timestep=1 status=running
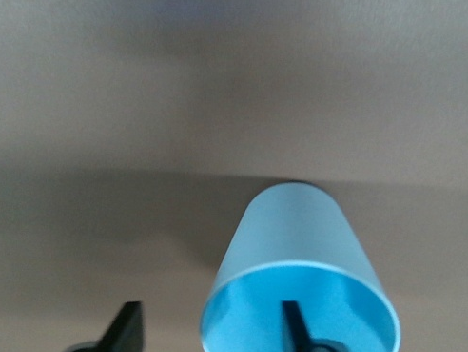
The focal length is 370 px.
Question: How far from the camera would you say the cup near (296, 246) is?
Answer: 5.4 inches.

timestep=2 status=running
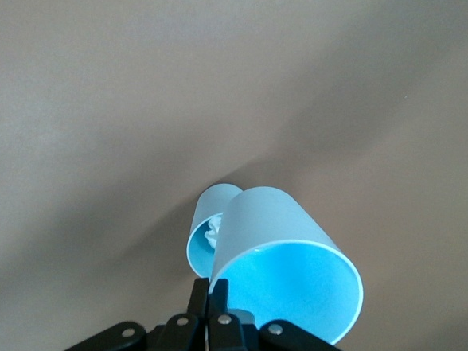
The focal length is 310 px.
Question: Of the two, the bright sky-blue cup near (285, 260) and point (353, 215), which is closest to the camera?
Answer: The bright sky-blue cup near (285, 260).

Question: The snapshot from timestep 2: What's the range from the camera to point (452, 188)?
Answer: 14.4 inches.

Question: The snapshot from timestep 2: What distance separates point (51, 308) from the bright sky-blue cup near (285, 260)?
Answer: 12.2 inches.

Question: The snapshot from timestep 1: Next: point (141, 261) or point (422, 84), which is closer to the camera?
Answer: Point (422, 84).

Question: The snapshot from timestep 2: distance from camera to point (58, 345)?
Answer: 15.2 inches.

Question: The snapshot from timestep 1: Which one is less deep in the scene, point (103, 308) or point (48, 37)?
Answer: Point (48, 37).

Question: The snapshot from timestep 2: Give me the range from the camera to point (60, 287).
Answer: 13.9 inches.

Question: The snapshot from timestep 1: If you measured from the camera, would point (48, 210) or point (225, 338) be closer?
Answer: Point (225, 338).

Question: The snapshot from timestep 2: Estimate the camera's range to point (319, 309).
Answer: 6.9 inches.

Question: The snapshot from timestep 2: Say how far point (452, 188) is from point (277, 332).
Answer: 14.1 inches.

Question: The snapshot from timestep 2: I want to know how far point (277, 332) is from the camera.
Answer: 4.1 inches.

